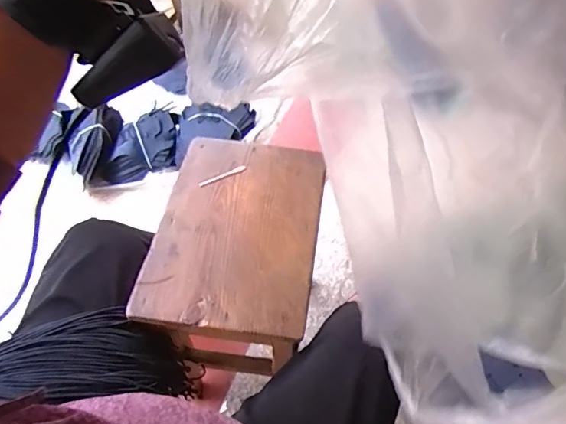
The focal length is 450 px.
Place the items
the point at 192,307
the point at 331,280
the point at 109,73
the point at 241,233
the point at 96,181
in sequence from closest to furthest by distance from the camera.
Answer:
1. the point at 109,73
2. the point at 192,307
3. the point at 241,233
4. the point at 331,280
5. the point at 96,181

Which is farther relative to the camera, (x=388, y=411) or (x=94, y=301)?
(x=94, y=301)

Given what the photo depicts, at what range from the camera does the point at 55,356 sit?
51.8 centimetres

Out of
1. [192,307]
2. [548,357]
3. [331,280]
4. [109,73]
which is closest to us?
[109,73]

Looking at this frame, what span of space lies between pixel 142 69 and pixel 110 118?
3.822 ft

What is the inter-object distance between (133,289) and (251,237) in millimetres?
171

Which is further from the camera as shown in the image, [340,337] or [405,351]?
[340,337]

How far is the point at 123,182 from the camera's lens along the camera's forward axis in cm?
130.2

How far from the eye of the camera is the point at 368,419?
0.48 metres

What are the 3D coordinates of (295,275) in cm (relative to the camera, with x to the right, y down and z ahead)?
(1.7, 8.6, 60.4)

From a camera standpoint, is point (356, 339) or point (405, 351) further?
point (356, 339)

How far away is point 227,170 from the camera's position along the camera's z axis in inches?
27.94

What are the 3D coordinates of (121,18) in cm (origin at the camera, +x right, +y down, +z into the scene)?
(-8.3, -10.0, 24.1)

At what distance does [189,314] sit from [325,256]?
0.56 m

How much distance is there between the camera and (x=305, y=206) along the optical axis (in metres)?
0.68

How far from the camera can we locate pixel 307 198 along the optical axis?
68.3cm

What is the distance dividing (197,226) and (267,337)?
19.5 cm

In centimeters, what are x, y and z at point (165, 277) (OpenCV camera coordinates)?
(-15.7, 8.9, 60.5)

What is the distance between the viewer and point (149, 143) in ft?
4.46

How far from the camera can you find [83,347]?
535mm

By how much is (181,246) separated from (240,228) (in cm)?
8.5

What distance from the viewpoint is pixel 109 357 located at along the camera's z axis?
21.40 inches

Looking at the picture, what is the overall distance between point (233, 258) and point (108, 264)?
0.17 meters
